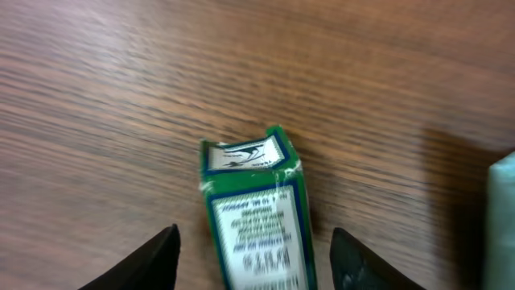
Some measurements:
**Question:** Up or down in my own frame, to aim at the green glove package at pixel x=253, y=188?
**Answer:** Up.

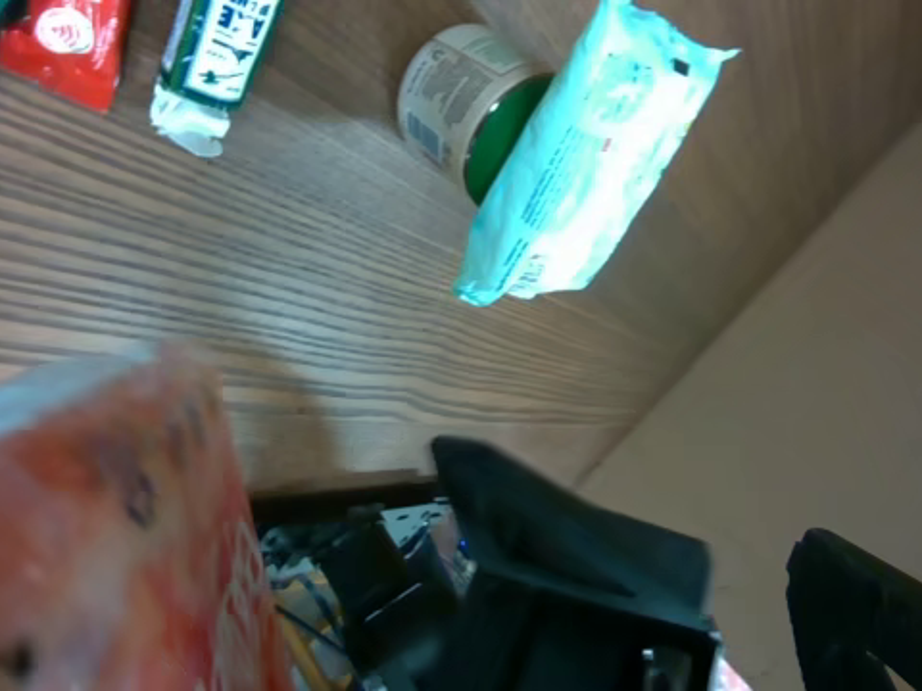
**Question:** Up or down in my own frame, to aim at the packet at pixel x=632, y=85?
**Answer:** Up.

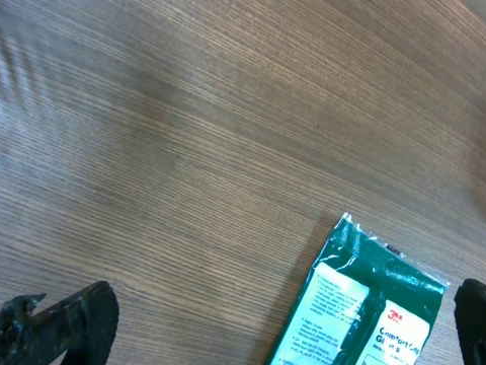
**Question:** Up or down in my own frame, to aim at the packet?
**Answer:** Down.

